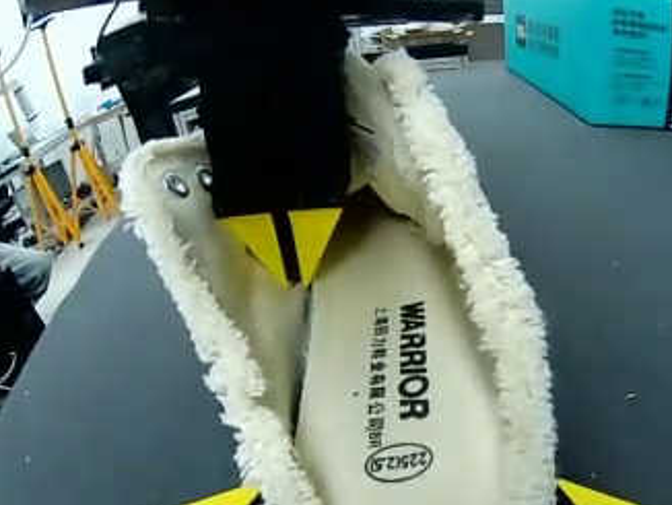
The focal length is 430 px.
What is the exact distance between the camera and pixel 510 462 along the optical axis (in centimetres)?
7.1

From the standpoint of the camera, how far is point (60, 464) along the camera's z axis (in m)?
0.147

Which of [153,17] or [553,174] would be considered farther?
[553,174]

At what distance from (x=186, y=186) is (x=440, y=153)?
0.086 m

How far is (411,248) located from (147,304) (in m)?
0.164

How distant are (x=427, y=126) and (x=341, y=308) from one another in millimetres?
67

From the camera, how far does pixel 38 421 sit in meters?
0.173

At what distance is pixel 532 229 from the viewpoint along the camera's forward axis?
0.714 ft

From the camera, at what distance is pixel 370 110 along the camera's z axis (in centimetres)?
13.4

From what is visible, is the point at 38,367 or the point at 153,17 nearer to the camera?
the point at 153,17

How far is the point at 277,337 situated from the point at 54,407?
14.2cm

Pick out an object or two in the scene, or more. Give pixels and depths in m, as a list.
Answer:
- teal shoebox (625, 56): 0.308 m

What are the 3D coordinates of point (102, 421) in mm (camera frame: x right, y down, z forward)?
(-109, 70, 165)

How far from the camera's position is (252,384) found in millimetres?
102

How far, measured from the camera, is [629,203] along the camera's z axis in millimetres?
226

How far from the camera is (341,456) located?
3.96 inches

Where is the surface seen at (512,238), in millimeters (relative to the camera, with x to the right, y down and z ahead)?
(92, -9, 215)
